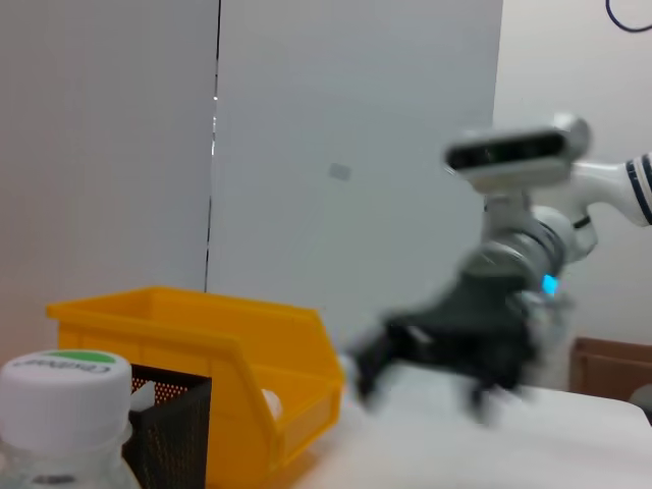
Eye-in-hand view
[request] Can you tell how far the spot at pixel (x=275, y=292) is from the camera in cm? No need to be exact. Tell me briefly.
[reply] The spot at pixel (x=275, y=292) sits 92 centimeters from the camera.
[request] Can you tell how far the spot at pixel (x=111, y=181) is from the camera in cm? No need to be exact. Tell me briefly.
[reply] The spot at pixel (x=111, y=181) sits 71 centimeters from the camera.
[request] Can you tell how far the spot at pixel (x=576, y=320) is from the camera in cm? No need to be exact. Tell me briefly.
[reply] The spot at pixel (x=576, y=320) sits 157 centimeters from the camera.
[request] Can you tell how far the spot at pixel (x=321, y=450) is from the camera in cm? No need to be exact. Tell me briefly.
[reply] The spot at pixel (x=321, y=450) sits 55 centimeters from the camera.
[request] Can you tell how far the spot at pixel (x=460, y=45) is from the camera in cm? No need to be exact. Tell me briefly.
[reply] The spot at pixel (x=460, y=45) sits 83 centimeters from the camera.
